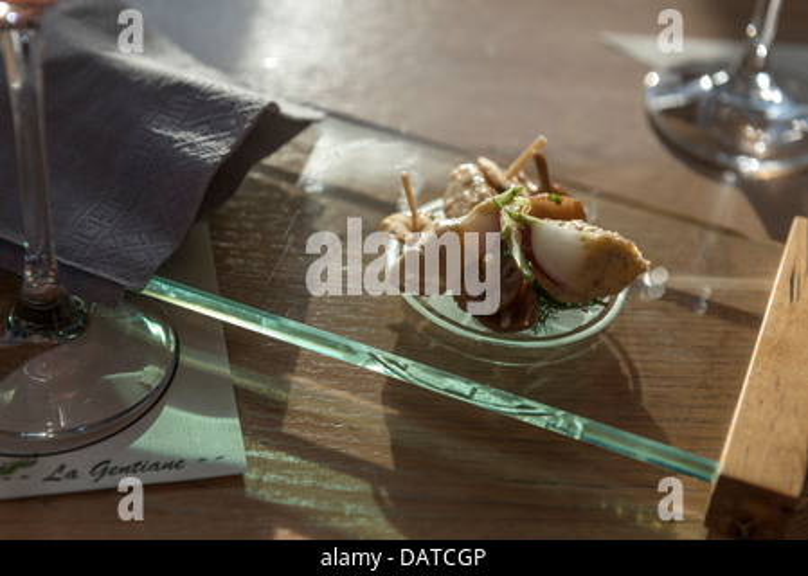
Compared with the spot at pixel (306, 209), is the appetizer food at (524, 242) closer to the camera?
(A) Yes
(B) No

A

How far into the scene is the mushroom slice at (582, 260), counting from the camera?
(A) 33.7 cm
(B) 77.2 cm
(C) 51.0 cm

C

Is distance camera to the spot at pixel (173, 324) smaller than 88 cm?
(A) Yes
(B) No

A

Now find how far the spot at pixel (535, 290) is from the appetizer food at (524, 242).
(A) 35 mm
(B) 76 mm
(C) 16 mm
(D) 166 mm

C

